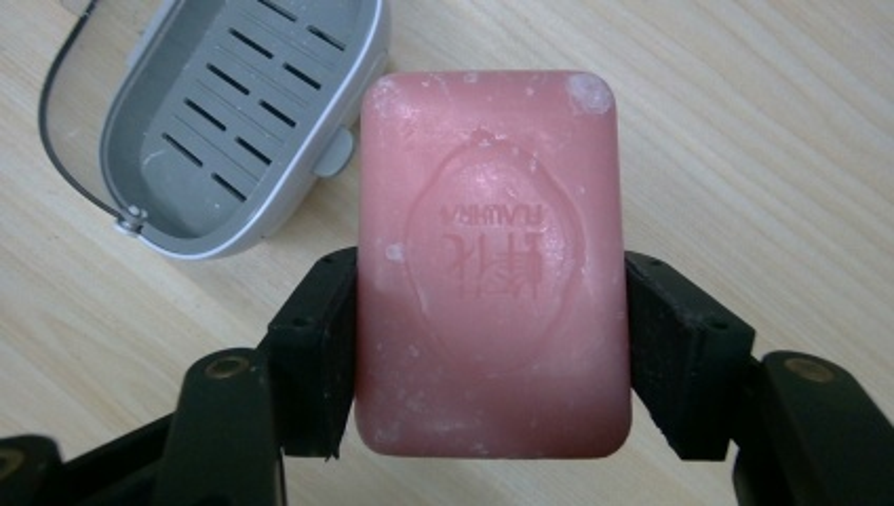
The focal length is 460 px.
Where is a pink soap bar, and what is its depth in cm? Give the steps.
Location: (494, 367)
Edges: (493, 72), (493, 456)
Span in the image = 456 - 72 = 384 px
Actual span ≈ 7.2 cm
Depth = focal length * actual span / span in the image = 460 * 7.2 / 384 = 8.6 cm
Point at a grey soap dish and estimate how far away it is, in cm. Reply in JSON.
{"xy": [203, 89], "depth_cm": 18.0}
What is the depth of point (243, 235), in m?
0.162
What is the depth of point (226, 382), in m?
0.064
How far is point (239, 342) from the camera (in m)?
0.213
